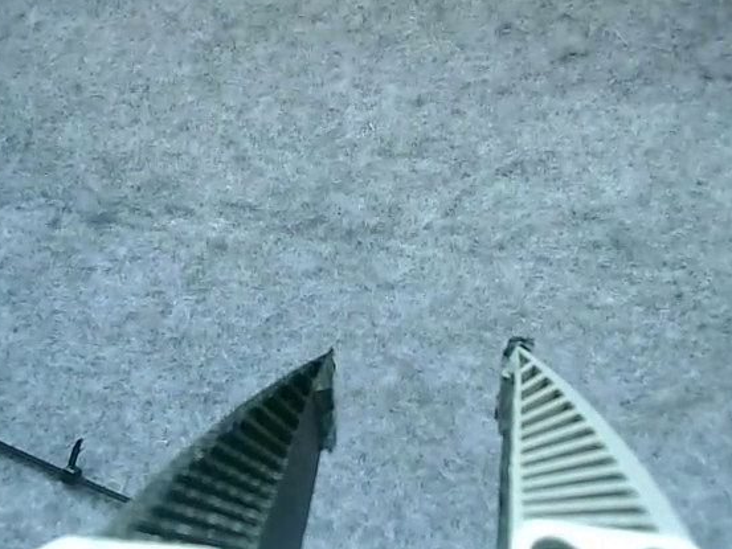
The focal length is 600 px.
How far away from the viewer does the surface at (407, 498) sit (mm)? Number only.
180
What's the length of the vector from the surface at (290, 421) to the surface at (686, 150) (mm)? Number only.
173
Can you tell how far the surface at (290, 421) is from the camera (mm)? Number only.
110
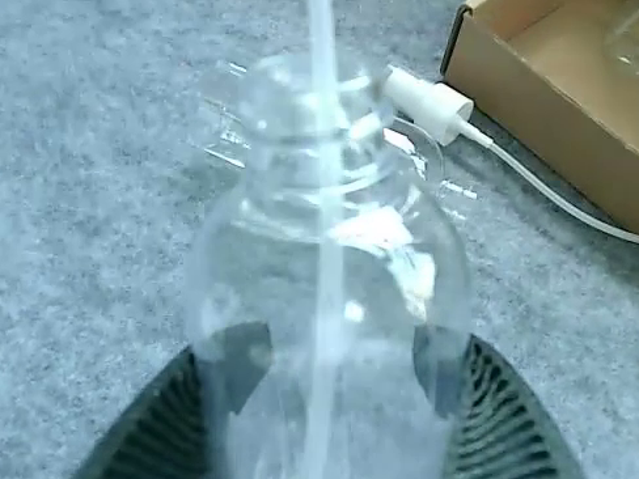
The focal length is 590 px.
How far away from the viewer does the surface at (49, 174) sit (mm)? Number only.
242
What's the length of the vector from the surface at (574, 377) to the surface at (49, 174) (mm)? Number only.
215
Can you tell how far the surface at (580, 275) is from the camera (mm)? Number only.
233
